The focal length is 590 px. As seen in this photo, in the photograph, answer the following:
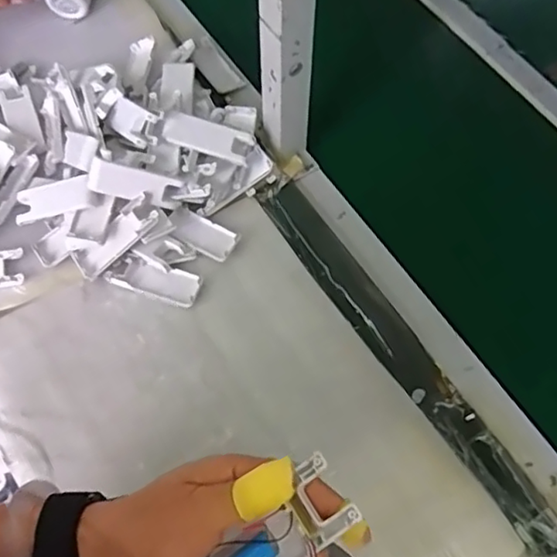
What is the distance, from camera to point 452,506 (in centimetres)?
54.8

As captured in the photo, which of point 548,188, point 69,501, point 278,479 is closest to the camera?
point 278,479

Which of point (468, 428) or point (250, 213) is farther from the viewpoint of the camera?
point (250, 213)

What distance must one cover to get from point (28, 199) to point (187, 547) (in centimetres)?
49.9

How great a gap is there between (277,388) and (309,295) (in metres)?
0.110

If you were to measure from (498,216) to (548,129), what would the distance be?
0.131 metres

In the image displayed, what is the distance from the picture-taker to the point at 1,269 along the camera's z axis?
25.48 inches

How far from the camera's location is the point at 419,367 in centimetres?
62.0

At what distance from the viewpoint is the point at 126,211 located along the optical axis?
25.35 inches

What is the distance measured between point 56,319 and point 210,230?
0.636ft

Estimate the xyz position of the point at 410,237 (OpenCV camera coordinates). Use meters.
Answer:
(0.197, -0.062, 0.878)

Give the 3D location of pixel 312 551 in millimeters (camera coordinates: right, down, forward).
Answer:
(17, 134, 286)

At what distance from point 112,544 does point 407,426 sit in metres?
0.357

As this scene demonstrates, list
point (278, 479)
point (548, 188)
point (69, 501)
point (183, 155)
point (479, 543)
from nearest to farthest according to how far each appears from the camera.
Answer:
1. point (278, 479)
2. point (69, 501)
3. point (479, 543)
4. point (183, 155)
5. point (548, 188)

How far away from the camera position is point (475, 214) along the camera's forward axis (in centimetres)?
85.3

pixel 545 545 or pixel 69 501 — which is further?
pixel 545 545

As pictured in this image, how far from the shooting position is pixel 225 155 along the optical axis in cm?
67.6

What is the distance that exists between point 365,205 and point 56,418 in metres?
0.513

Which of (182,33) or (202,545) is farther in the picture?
(182,33)

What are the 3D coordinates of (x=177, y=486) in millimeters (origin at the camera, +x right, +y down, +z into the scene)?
(-51, 106, 297)

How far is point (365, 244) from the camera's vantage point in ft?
2.275

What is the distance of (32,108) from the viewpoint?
75.2cm

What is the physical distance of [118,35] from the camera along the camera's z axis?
2.806 ft
